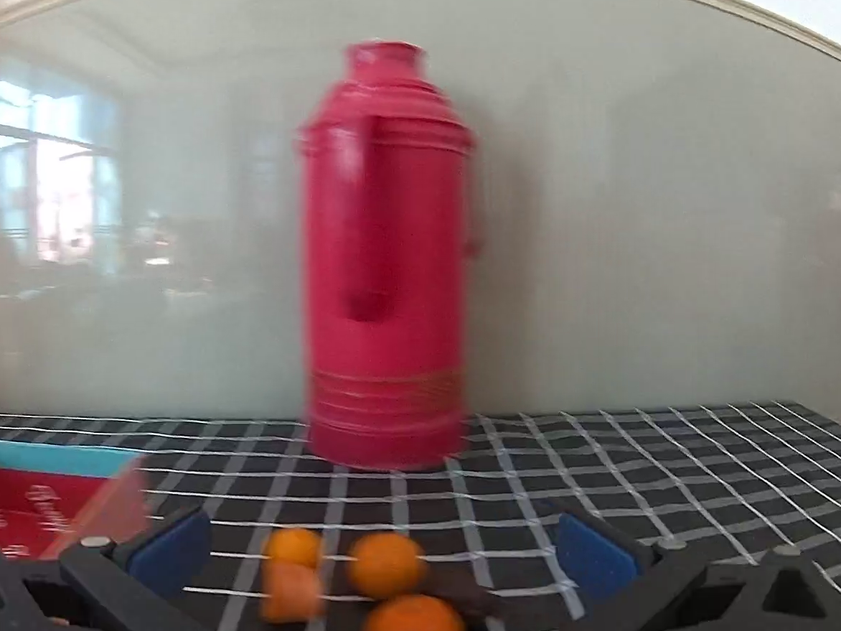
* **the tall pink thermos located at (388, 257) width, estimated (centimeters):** 13.3
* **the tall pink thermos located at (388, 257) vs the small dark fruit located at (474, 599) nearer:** small dark fruit
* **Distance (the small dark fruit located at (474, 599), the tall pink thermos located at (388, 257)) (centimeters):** 24.9
